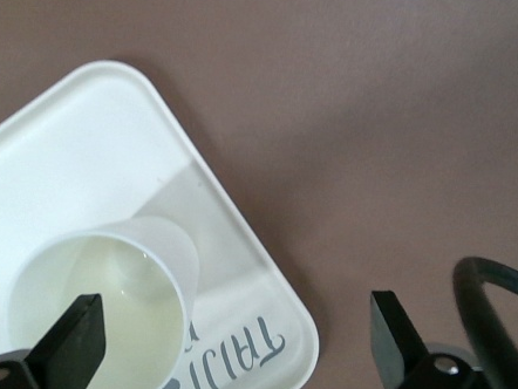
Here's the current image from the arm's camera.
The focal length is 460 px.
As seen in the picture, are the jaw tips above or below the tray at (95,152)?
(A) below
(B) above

A

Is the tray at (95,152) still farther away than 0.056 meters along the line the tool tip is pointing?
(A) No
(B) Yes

B

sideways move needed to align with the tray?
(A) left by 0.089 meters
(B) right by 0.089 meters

A

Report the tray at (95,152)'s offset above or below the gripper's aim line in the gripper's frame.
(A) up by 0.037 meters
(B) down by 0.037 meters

A

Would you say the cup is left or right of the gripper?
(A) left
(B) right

A

